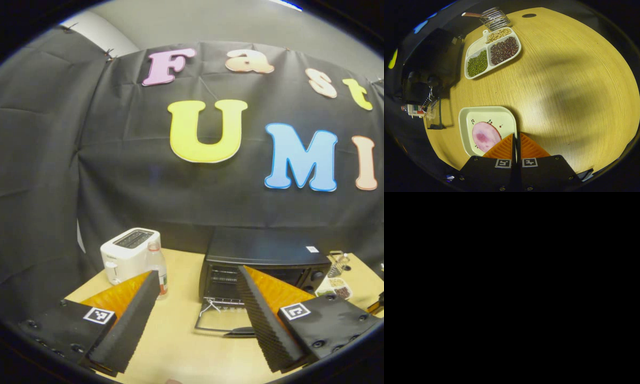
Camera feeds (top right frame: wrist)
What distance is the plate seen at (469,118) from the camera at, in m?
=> Somewhere near 0.190m.
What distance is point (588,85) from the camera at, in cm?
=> 10.5cm.
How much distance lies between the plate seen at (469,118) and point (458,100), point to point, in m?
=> approx 0.078m
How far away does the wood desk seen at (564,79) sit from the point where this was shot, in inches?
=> Estimated at 4.9in.
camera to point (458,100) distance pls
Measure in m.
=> Around 0.225m.
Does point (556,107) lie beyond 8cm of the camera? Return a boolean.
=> True
